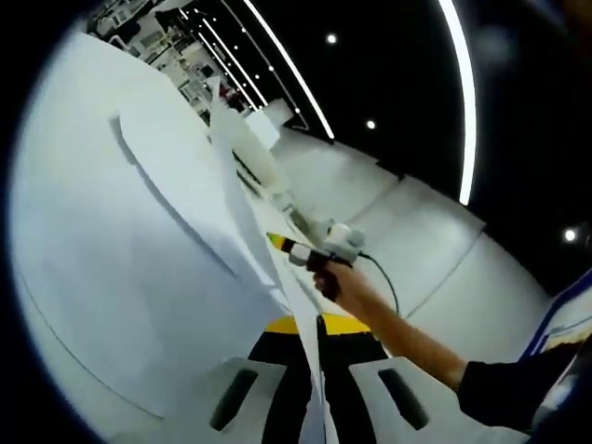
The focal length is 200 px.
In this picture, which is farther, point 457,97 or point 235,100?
point 235,100

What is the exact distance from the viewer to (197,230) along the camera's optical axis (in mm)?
185

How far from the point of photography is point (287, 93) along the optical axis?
14.986 feet

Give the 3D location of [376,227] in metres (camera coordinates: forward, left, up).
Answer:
(2.768, -1.202, -0.084)

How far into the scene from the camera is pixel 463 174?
5.317ft

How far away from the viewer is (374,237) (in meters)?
2.68

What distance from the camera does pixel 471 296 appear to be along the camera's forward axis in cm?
147.7

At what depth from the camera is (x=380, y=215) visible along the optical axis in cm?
285.7

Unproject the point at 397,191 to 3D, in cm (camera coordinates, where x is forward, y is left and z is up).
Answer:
(294.1, -169.3, 51.8)

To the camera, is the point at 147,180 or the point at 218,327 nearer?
the point at 218,327

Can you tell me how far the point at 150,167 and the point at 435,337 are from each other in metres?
2.53

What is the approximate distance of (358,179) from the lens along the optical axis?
3.56m

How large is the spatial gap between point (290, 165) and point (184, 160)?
4890mm

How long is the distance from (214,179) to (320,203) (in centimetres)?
334.1

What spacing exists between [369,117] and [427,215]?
83.16 inches

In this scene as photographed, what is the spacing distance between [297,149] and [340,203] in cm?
275.8

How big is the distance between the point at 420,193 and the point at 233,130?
9.958 ft

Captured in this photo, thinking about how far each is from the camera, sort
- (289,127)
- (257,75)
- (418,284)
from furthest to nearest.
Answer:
(289,127) > (257,75) > (418,284)

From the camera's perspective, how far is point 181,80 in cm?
317.7

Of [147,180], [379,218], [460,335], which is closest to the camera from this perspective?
[147,180]

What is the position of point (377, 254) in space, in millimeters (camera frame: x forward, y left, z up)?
(2514, -1114, -451)

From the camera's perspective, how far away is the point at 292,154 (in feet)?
17.30
